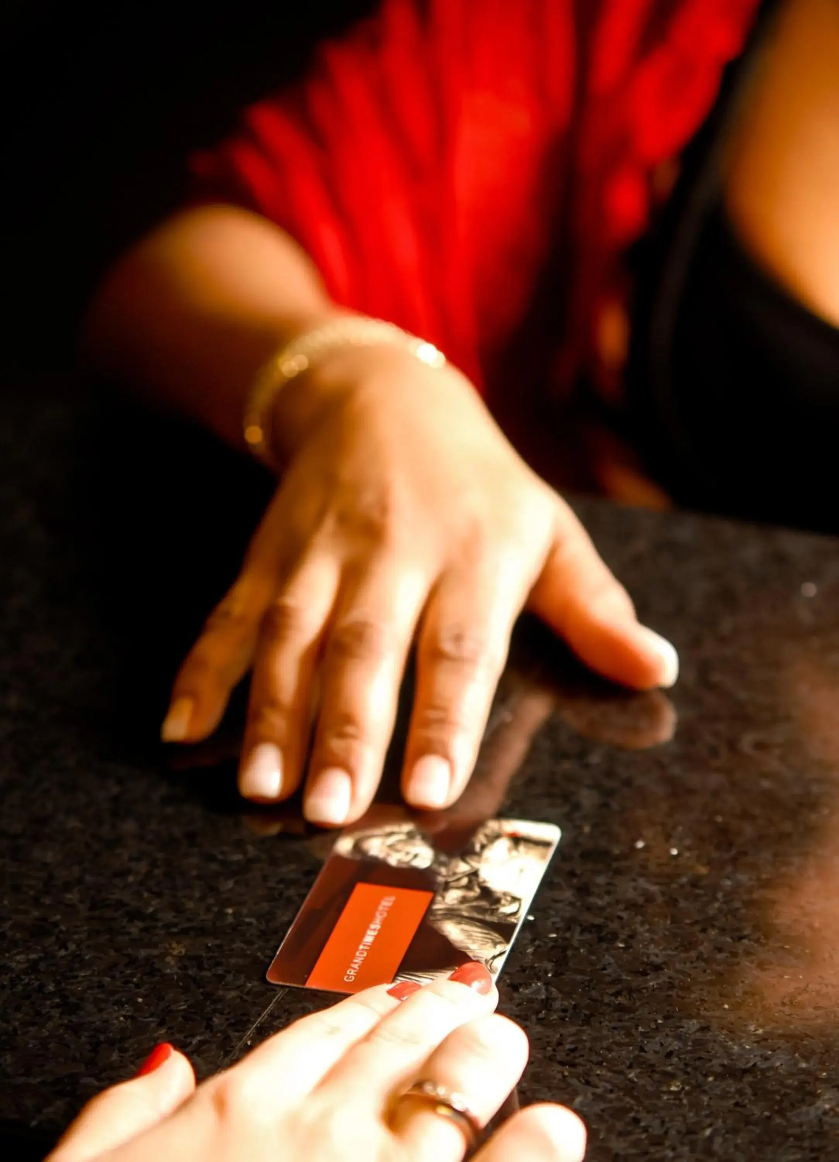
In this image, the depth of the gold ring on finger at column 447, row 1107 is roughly 40.5 centimeters.
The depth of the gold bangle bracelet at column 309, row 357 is 61.2 centimeters.
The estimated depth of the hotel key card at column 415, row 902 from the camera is 45.7 centimeters.
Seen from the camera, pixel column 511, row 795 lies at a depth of 49.0 centimeters.
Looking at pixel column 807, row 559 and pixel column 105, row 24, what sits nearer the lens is pixel column 807, row 559.
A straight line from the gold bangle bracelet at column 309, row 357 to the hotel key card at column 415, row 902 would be 21.9 centimeters long.
